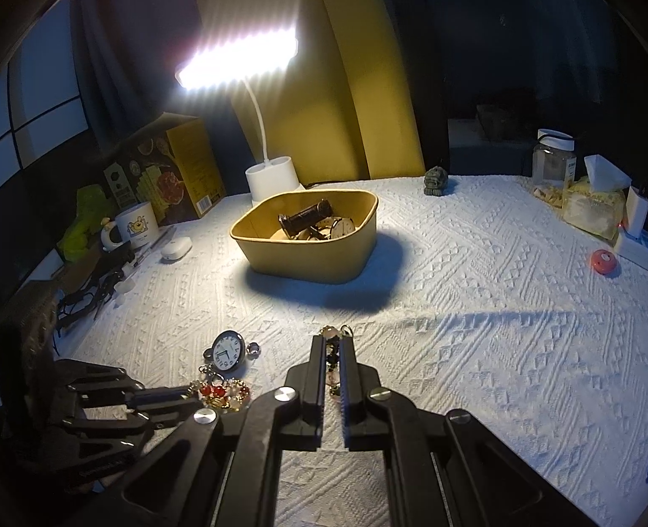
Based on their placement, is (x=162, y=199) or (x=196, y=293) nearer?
(x=196, y=293)

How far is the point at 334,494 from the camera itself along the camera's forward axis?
0.110m

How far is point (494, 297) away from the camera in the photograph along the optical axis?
19.5 centimetres

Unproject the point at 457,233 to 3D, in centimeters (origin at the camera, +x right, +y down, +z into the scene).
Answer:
(16.0, -3.7, 28.1)

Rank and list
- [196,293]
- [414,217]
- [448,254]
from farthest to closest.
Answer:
[414,217], [196,293], [448,254]

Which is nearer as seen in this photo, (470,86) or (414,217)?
(414,217)

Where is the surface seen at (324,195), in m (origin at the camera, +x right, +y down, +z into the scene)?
(0.000, -0.088, 0.329)

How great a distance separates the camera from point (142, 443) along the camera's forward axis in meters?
0.096

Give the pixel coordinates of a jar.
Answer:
(553,161)

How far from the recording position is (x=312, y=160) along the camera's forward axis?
490 millimetres

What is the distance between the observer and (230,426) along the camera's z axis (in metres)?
0.065

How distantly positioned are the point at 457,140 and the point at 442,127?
15.1cm

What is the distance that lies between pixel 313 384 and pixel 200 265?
336 mm

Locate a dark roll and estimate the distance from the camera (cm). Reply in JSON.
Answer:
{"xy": [305, 216], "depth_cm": 29.7}

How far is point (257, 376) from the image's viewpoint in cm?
19.5

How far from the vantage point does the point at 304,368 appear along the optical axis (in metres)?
0.096

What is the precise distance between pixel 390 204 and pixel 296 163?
0.751ft

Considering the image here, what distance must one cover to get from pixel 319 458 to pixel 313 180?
1.599 feet

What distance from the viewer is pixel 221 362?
0.205 metres

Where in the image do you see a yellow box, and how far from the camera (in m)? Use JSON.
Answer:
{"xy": [178, 169], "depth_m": 0.449}
